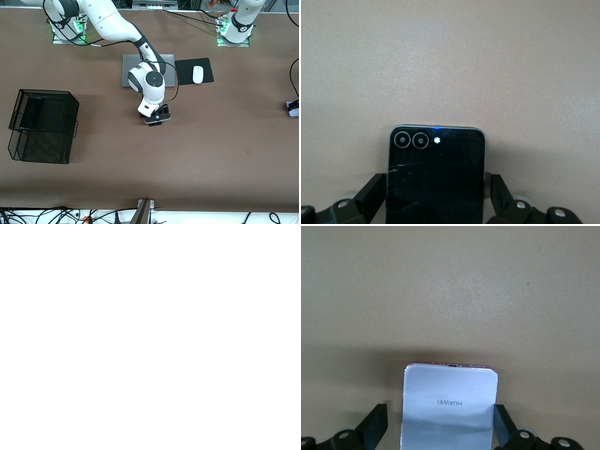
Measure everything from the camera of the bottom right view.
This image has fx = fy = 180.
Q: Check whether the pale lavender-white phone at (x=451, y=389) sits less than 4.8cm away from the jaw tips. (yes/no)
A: yes
